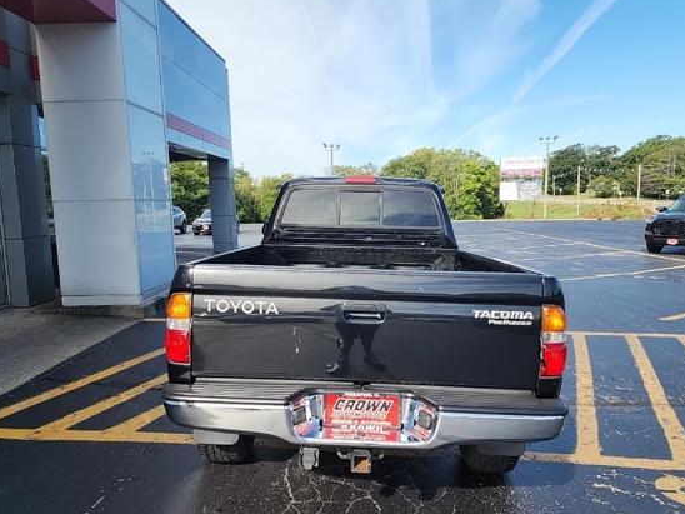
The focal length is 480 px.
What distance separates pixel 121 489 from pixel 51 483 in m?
0.50

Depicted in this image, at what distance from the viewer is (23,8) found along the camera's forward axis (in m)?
6.51

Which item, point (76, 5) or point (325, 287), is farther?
point (76, 5)

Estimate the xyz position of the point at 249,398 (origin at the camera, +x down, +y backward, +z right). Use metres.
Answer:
(0.72, -2.44, -0.48)

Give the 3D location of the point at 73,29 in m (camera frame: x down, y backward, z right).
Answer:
(-3.38, -7.15, -4.00)

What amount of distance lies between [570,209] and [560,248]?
5488 centimetres

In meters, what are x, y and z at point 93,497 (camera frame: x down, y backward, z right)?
(1.49, -2.94, -1.55)

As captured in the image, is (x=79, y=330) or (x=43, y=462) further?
(x=79, y=330)

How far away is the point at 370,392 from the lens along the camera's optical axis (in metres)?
2.46

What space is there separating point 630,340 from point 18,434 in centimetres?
690

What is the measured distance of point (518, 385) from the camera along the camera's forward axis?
8.18 ft

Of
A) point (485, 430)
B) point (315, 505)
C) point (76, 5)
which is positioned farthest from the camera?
point (76, 5)

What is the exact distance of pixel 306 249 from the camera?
14.4ft

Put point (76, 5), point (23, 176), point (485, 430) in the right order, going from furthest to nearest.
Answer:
1. point (23, 176)
2. point (76, 5)
3. point (485, 430)

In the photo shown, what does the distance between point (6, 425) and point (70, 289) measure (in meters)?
4.12

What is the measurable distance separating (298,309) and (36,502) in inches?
82.6

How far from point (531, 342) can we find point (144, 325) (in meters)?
6.12

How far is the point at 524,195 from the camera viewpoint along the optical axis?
64.7m

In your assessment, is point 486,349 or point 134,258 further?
point 134,258

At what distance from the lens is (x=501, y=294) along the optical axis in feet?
7.89

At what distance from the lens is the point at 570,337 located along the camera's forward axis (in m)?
6.54

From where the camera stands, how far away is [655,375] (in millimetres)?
5130

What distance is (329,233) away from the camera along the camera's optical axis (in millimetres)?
4605
